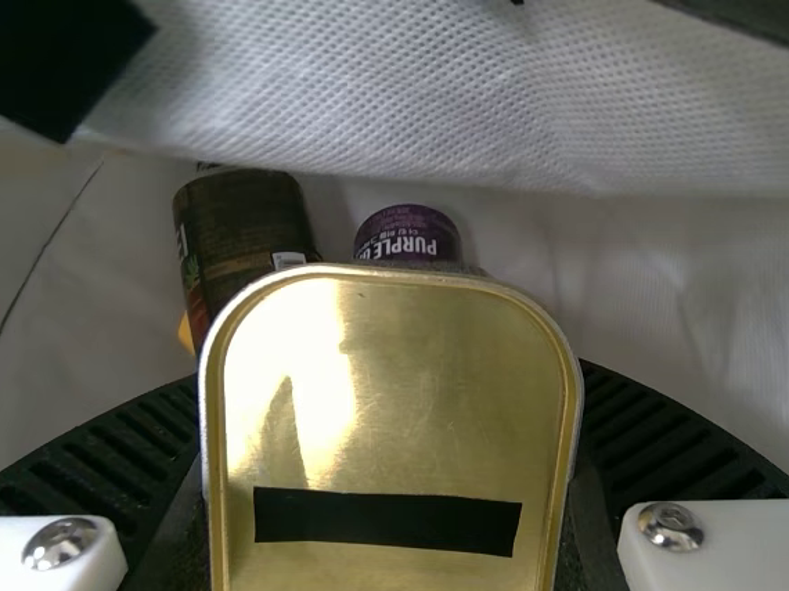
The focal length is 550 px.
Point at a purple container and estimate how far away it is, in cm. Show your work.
Position in the image: (409, 233)
Edges: (358, 230), (460, 239)
Size in pixels = √((460 - 358)² + (239 - 230)²) = 102 px
Physical size ≈ 5.1 cm
Depth = focal length × physical size / size in pixels = 550 × 5.1 / 102 = 27.5 cm
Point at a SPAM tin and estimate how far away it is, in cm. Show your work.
Position in the image: (395, 334)
Edges: (202, 463), (570, 463)
Size in pixels = 570 - 202 = 368 px
Physical size ≈ 5.5 cm
Depth = focal length × physical size / size in pixels = 550 × 5.5 / 368 = 8.2 cm
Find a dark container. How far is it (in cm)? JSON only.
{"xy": [242, 227], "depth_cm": 24.4}
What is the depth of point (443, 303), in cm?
7.9
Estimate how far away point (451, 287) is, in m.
0.08
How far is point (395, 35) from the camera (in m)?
0.08
